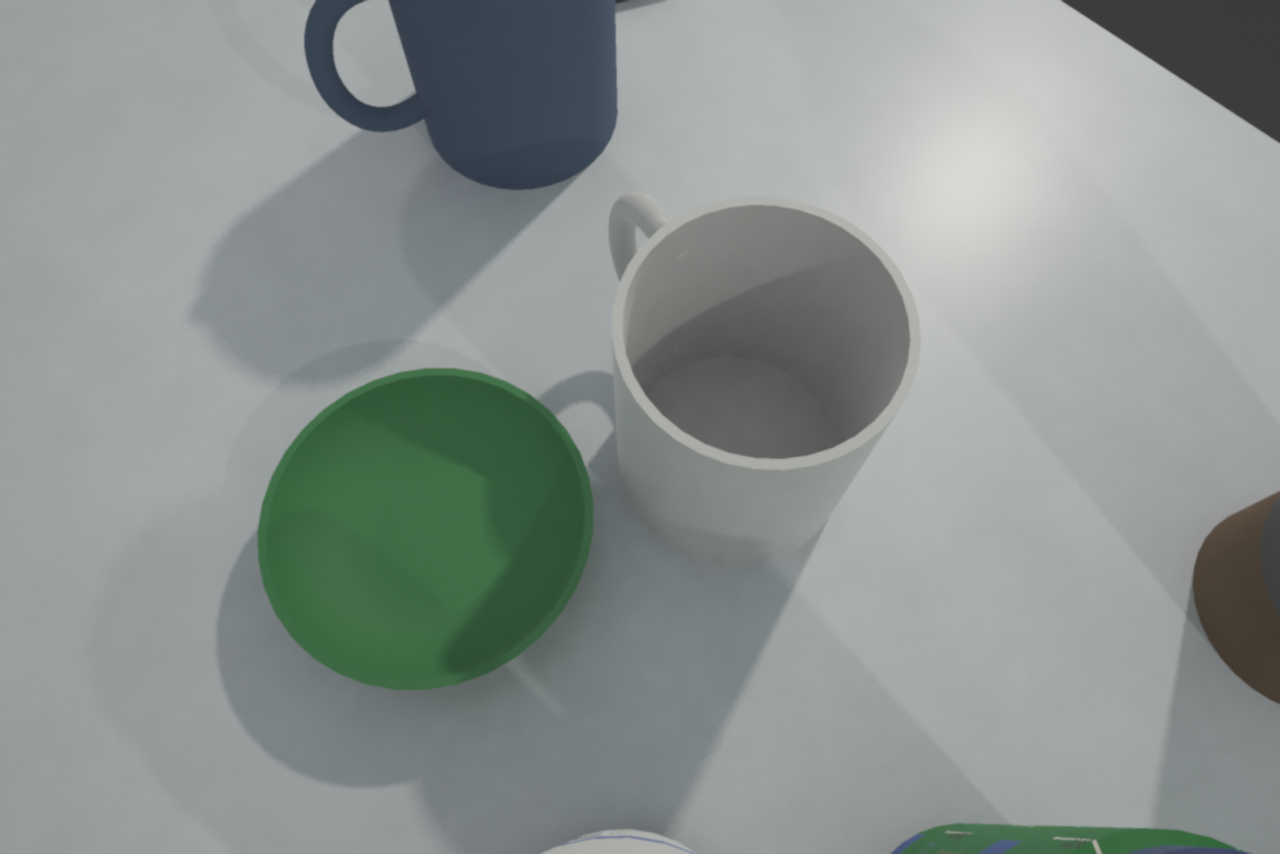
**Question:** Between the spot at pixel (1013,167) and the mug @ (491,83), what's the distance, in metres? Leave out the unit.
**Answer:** 0.227

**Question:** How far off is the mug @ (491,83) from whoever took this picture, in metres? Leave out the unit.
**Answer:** 0.345

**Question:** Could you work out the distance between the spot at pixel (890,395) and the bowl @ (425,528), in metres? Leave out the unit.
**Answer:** 0.173

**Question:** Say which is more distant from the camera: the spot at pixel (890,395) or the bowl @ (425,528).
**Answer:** bowl @ (425,528)

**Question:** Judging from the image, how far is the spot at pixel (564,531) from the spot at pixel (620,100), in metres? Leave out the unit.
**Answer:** 0.206

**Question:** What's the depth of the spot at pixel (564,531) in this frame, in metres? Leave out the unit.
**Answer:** 0.331

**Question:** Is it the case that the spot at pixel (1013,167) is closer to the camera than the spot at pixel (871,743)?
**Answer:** no

